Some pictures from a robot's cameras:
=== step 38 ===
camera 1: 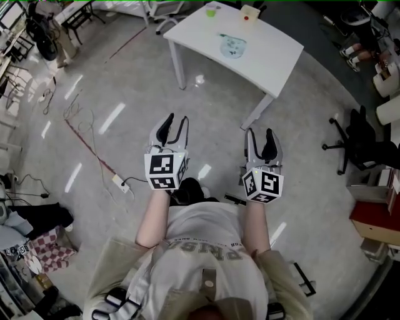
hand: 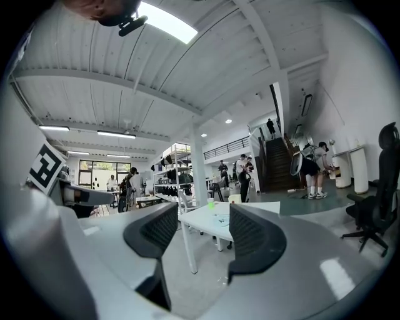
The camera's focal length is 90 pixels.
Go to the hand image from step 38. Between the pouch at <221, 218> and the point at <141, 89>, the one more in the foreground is the pouch at <221, 218>.
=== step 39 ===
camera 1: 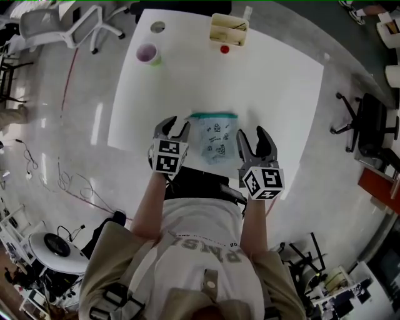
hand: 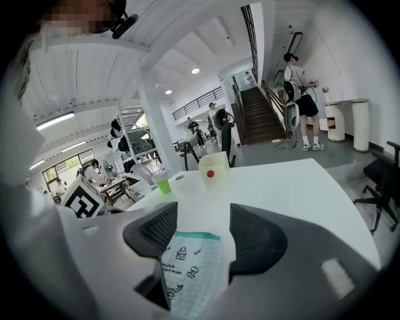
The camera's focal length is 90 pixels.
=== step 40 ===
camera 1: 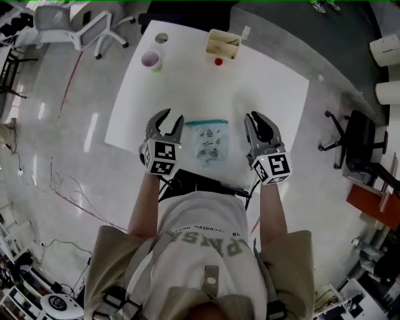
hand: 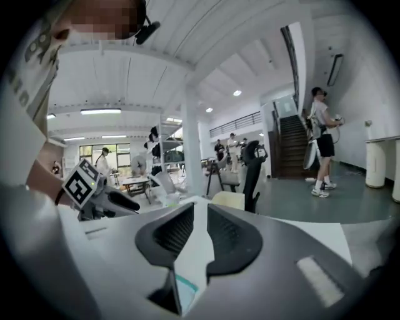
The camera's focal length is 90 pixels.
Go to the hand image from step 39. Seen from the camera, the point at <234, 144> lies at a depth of 3.30 metres.
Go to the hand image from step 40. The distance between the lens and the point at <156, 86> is 1.83 metres.
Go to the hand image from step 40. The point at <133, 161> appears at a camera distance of 3.50 metres.
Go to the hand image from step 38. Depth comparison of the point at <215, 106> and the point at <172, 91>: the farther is the point at <215, 106>.
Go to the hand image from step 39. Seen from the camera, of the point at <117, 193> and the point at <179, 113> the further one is the point at <179, 113>.
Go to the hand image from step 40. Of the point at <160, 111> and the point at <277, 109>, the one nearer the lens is the point at <160, 111>.
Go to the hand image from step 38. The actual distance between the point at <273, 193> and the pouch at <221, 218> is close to 2.90 metres.
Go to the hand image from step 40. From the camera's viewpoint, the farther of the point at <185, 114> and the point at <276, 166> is the point at <276, 166>.
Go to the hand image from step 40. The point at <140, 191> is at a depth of 2.31 metres.
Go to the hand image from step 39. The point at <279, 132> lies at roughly 2.26 metres from the camera.
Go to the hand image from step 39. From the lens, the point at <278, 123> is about 2.45 metres away.
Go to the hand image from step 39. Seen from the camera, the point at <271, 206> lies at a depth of 0.19 metres.
